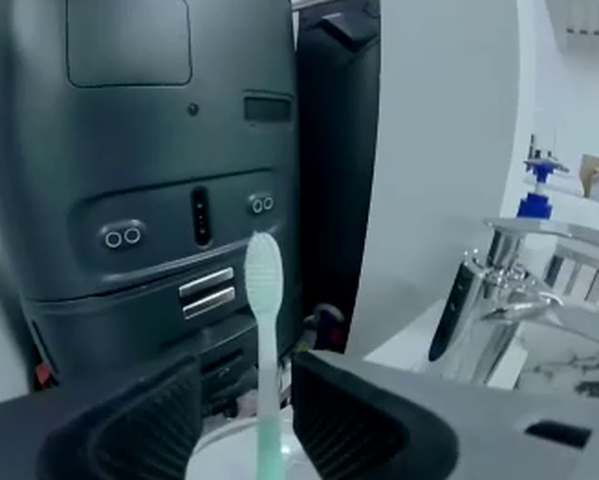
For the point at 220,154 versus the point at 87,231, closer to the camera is the point at 87,231.
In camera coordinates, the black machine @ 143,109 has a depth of 0.279 m.
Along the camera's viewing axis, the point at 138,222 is 0.320 m out.
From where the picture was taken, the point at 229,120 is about 0.372 m away.
